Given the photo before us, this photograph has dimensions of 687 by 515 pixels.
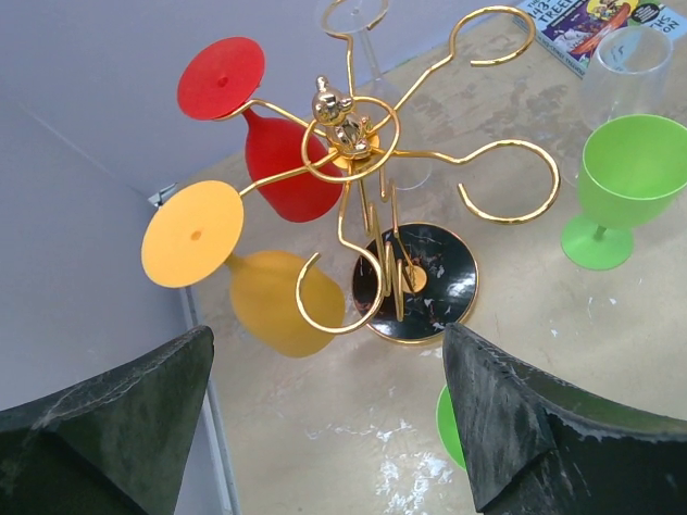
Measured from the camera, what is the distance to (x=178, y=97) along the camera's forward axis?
1.055 feet

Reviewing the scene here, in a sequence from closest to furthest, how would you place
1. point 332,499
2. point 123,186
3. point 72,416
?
1. point 72,416
2. point 332,499
3. point 123,186

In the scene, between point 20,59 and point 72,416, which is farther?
point 20,59

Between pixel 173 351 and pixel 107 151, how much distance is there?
653 millimetres

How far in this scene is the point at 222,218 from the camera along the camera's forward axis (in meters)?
0.262

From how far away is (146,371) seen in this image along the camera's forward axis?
10.0 centimetres

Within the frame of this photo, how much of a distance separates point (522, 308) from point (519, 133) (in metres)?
0.247

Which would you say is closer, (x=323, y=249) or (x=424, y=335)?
(x=424, y=335)

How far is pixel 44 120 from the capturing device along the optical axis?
58.0cm

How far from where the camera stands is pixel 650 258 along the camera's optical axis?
459 mm

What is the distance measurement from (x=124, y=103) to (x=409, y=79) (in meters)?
0.426

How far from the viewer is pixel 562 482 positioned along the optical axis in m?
0.067

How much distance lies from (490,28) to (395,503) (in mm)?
681

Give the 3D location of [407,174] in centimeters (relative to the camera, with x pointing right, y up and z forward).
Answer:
(9.0, 11.8, 59.9)

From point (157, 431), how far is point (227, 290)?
52.5 centimetres

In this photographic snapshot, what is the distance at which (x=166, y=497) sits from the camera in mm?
108

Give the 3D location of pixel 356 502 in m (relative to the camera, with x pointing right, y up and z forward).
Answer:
(0.014, -0.266, 0.453)

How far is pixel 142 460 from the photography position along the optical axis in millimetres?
96

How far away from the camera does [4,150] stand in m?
0.492

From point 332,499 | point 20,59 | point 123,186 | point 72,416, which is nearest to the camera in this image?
point 72,416

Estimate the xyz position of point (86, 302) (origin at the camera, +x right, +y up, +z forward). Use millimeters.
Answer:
(-303, -53, 499)

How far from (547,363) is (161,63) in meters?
0.615
